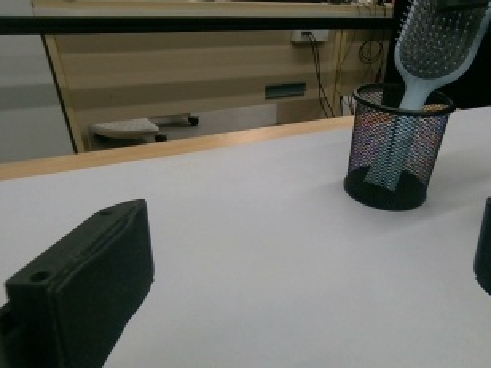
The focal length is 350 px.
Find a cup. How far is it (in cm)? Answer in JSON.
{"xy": [399, 134], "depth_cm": 28.9}
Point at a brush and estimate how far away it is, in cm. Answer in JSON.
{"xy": [445, 24], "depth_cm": 30.3}
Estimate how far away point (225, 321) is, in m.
0.21
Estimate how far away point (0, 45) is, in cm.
105.2
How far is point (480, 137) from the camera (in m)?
0.50
